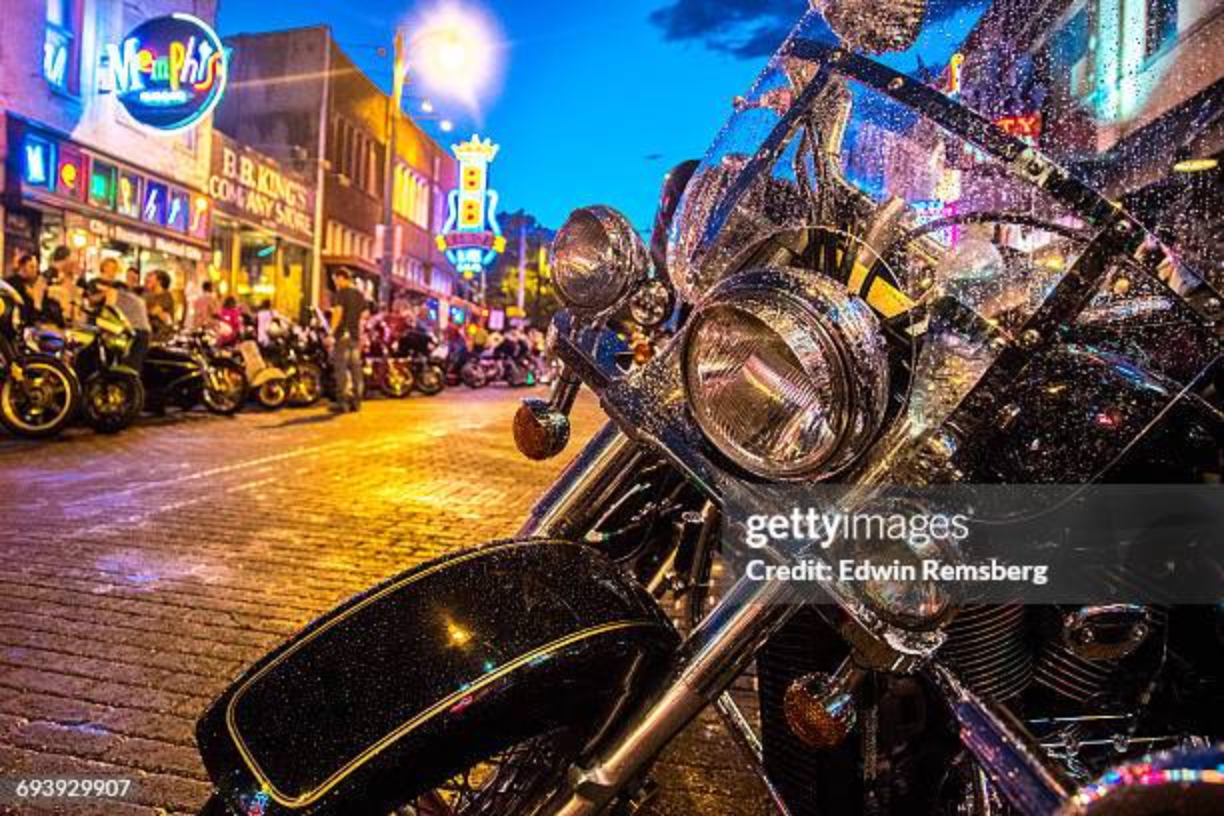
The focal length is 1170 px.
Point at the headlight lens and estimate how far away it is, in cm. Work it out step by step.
Pixel: (787, 375)
Edges: (717, 289), (853, 459)
Span in the image = √((853 − 717)² + (459 − 289)²) = 218 px
Real span ≈ 18.4 cm
Distance = focal length × real span ÷ span in the image = 1170 × 18.4 ÷ 218 = 98.8 cm
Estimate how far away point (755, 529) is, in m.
1.009
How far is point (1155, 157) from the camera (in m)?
1.033
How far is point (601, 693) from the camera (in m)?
1.019
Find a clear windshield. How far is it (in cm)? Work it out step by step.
Pixel: (921, 231)
Edges: (725, 131), (1201, 371)
Span in the image = √((1201 − 725)² + (371 − 131)²) = 533 px
Real span ≈ 47.2 cm
Distance = focal length × real span ÷ span in the image = 1170 × 47.2 ÷ 533 = 103.6 cm
